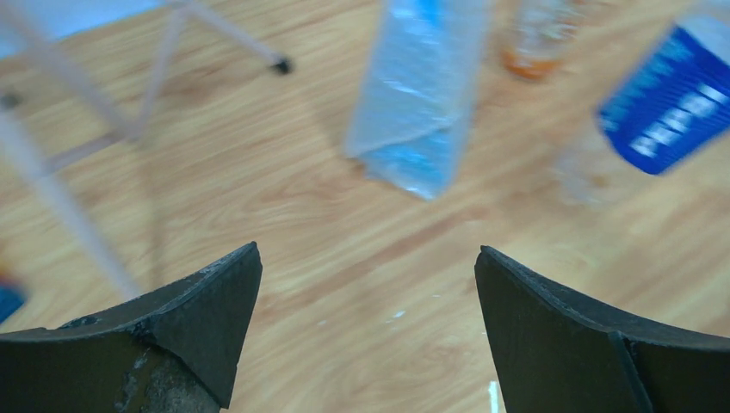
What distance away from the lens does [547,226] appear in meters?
0.371

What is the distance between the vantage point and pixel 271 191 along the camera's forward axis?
38.5 centimetres

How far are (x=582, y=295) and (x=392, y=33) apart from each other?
0.723 feet

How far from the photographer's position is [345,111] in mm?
425

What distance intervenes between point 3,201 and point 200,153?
20.2 centimetres

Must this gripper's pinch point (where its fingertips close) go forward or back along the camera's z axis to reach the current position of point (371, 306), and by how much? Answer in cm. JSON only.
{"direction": "forward", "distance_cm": 19.2}

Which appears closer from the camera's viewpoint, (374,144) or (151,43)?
(374,144)

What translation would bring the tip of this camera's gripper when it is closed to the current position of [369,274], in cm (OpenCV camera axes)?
(-0.1, 4.4, 20.3)

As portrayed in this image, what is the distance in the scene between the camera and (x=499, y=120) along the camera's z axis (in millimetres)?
421

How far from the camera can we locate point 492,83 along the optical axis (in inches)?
17.34

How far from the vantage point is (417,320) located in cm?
33.6

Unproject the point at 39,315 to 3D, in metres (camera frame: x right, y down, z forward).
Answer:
(-0.305, 0.096, 0.337)

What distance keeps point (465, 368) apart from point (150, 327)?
11.79 inches

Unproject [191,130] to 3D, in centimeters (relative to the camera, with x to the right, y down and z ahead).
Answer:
(-20.2, -8.9, 41.4)

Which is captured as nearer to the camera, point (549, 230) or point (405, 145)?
point (405, 145)

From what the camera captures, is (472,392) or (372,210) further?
(372,210)

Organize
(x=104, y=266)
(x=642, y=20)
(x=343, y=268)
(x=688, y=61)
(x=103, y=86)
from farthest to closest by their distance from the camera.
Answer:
(x=642, y=20)
(x=103, y=86)
(x=343, y=268)
(x=104, y=266)
(x=688, y=61)

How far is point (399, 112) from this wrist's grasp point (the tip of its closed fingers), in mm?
187

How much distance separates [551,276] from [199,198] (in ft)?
1.175

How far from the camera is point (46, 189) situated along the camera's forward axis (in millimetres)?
243

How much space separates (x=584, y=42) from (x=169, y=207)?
1.733 ft

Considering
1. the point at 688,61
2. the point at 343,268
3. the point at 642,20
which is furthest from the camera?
the point at 642,20

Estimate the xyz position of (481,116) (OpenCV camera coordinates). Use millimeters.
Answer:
(125, -106, 422)

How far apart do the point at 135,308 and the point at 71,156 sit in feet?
0.969

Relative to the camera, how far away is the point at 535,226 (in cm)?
37.1

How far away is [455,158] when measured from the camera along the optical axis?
359 mm

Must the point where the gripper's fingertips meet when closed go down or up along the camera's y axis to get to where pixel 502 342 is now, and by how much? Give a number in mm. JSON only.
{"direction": "down", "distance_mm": 26}
